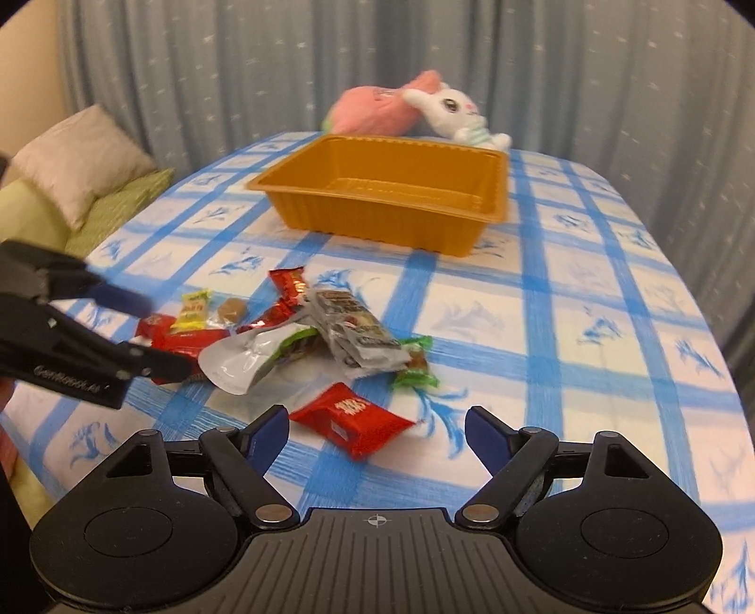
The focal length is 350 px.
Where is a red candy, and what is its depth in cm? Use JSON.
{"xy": [357, 425], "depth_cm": 17.6}
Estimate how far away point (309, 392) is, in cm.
22.8
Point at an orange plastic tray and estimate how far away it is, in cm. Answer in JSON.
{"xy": [441, 209], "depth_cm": 29.1}
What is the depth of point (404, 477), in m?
0.184
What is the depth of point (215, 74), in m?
0.743
